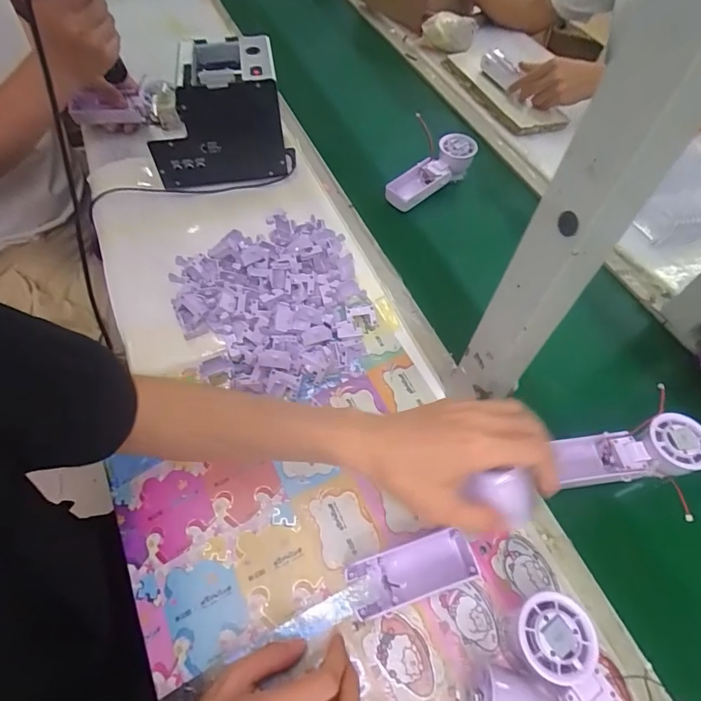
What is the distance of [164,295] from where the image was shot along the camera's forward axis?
2.137 feet

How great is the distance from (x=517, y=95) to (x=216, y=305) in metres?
0.711

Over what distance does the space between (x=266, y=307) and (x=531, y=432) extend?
0.328m

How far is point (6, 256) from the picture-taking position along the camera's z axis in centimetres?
79.3

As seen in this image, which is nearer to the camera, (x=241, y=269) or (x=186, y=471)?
(x=186, y=471)

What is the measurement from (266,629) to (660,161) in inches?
16.84

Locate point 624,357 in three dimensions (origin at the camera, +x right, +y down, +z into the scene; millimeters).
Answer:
(396, 10, 655)

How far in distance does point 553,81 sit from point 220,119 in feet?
1.902

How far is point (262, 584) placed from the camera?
0.394 meters

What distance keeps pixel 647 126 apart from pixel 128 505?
49.0cm

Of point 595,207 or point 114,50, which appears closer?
point 595,207

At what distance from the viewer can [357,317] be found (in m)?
0.535

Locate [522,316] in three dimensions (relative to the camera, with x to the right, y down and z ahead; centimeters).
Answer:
(12.8, -2.5, 33.8)

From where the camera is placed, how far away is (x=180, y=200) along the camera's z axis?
2.191 feet

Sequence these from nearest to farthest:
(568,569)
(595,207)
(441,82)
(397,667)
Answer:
(595,207)
(397,667)
(568,569)
(441,82)

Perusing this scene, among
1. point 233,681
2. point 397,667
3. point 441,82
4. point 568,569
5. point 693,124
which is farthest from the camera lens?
point 441,82

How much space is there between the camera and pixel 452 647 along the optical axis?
377 millimetres

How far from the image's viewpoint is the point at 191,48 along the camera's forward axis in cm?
63.6

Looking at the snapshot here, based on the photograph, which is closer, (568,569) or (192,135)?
(568,569)

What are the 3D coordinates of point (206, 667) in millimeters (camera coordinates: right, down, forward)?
(-115, 254, 364)

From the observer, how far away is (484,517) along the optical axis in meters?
0.321

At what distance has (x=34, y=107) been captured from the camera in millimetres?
523

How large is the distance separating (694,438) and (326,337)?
1.277 ft
